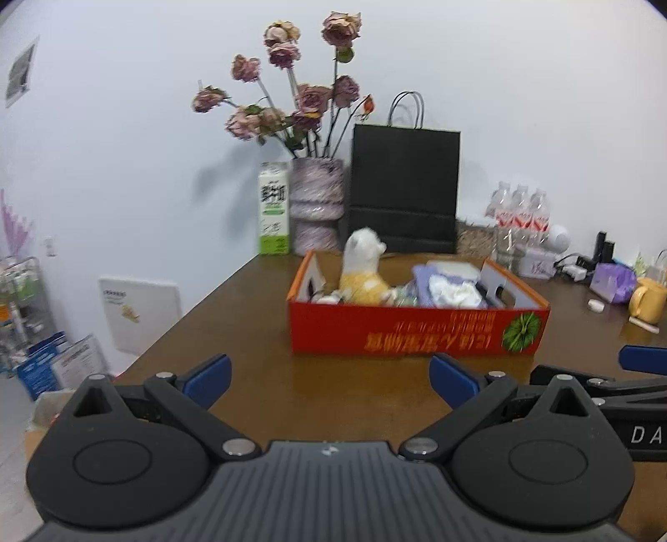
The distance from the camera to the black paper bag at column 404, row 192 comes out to 68.6 cm.
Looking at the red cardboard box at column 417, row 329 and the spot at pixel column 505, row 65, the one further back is the spot at pixel column 505, row 65.
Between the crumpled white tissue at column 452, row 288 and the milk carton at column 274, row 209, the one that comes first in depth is the crumpled white tissue.
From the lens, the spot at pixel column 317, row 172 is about 68.3 cm away.
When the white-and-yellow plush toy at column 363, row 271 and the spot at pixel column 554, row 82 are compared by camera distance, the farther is the spot at pixel column 554, row 82.
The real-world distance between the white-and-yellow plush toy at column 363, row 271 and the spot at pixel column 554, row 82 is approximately 85.1 cm.
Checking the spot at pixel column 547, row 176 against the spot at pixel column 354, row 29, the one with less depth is the spot at pixel column 354, row 29.
